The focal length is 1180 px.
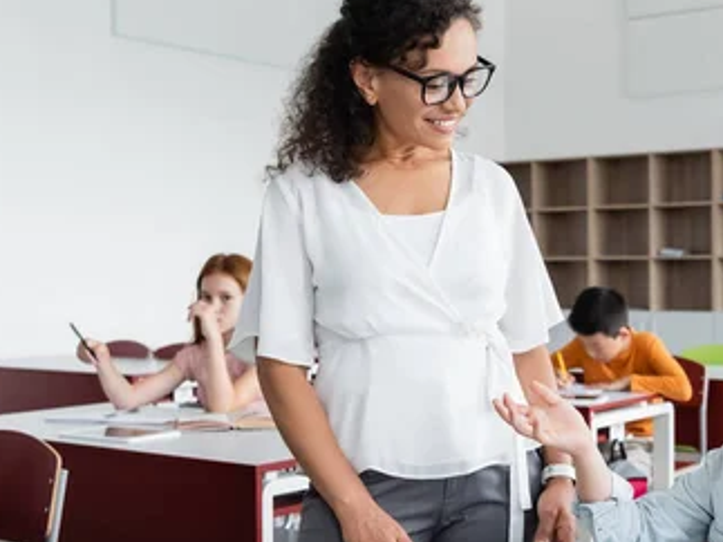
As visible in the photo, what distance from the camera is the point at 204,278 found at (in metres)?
3.68

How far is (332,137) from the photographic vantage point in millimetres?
1565

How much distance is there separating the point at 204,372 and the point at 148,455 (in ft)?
2.57

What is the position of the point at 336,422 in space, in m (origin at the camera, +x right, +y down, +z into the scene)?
(-0.03, 0.19, 1.50)

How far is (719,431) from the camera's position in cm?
472

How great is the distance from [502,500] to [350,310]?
327 millimetres

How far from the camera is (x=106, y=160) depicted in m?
6.53

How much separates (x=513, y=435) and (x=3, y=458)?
1.28 meters

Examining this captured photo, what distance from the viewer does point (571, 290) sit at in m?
8.60

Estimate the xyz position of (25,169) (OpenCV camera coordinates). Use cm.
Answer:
(-169, -51, 616)

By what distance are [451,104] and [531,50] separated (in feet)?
25.5

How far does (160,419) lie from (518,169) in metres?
5.98

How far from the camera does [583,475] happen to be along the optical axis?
152cm

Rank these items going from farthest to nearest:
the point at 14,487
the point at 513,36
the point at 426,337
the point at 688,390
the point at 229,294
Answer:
the point at 513,36, the point at 688,390, the point at 229,294, the point at 14,487, the point at 426,337

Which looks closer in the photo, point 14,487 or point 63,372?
point 14,487

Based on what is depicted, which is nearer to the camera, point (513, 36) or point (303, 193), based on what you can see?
point (303, 193)

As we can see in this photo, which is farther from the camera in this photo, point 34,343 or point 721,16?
point 721,16

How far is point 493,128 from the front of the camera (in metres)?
9.06

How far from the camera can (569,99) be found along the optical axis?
8747mm

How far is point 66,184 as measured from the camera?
634cm

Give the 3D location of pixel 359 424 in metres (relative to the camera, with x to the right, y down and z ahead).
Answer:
(0.00, 0.19, 1.48)

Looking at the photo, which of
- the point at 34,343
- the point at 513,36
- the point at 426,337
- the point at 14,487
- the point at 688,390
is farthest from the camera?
the point at 513,36

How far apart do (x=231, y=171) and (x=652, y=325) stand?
3.05 meters
